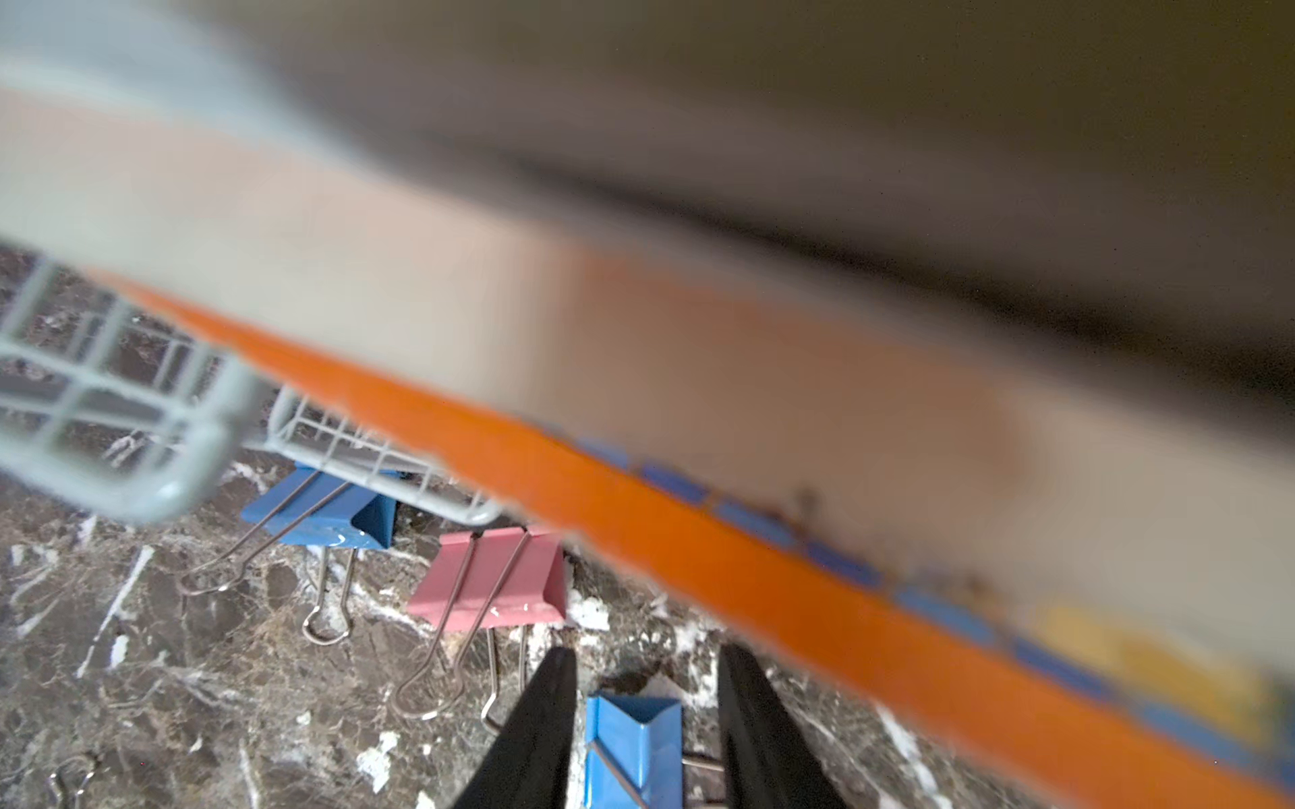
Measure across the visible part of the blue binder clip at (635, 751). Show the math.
True size ≈ 3.2 cm
Opposite edges: (588, 751), (682, 751)
Apparent size = 682 - 588 = 94 px
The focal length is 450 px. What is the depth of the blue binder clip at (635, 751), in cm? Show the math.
Depth = focal length × true size / apparent size = 450 × 3.2 / 94 = 15.3 cm
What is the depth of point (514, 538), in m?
0.18
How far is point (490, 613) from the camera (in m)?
0.16
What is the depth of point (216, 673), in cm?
19.2
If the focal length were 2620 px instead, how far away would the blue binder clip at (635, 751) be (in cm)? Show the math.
Depth = focal length × true size / apparent size = 2620 × 3.2 / 94 = 89.2 cm
